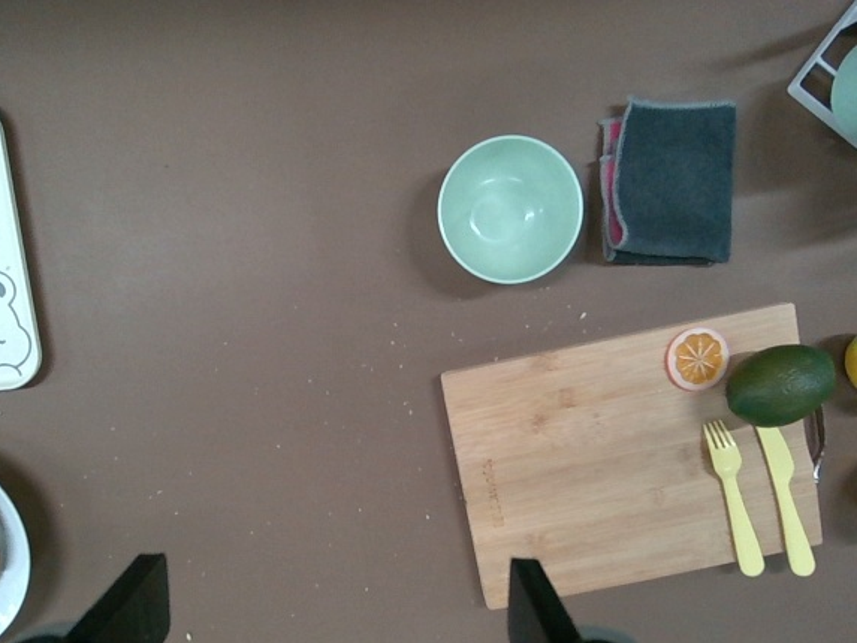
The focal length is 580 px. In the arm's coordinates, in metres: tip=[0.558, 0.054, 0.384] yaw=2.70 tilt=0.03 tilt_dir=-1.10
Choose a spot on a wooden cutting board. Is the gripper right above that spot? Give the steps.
Wooden cutting board: pixel (590, 479)
Spot straight below the gripper: (376, 383)
Error right in the picture ~ 0.199 m
Error up in the picture ~ -0.092 m
Picture right, in the arm's axes = (cos(yaw), sin(yaw)) = (cos(2.70), sin(2.70)) = (-0.904, 0.427)
Picture up, in the arm's axes = (-sin(yaw), cos(yaw)) = (-0.427, -0.904)
Move = error right * picture right + error up * picture up = 0.199 * (-0.904, 0.427) + (-0.092) * (-0.427, -0.904) = (-0.141, 0.168) m
Target = tip + move = (0.558, 0.054) + (-0.141, 0.168) = (0.417, 0.222) m
Length of the move = sqrt((-0.141)**2 + 0.168**2) = 0.219 m
Lined up (within 0.02 m)? 0.219 >= 0.02, so no
